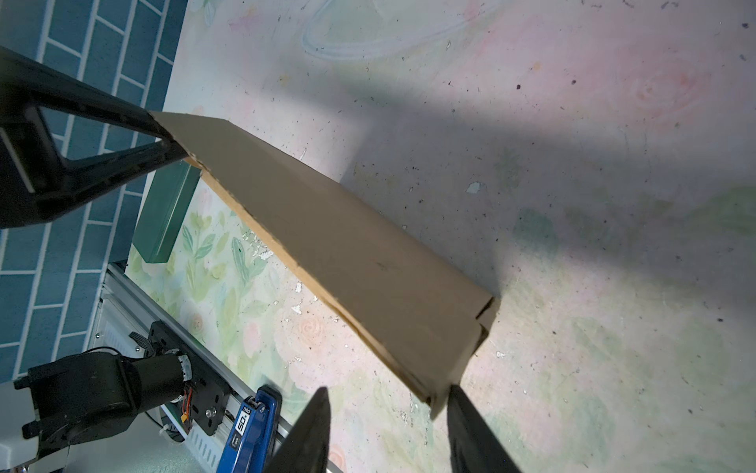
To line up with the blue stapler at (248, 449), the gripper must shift left.
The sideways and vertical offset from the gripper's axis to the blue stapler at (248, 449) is 15.4 centimetres to the left and 24.1 centimetres down.
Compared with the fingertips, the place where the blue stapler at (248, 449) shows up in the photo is lower.
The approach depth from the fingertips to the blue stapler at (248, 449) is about 11.4 centimetres.
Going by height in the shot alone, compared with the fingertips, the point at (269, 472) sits lower.
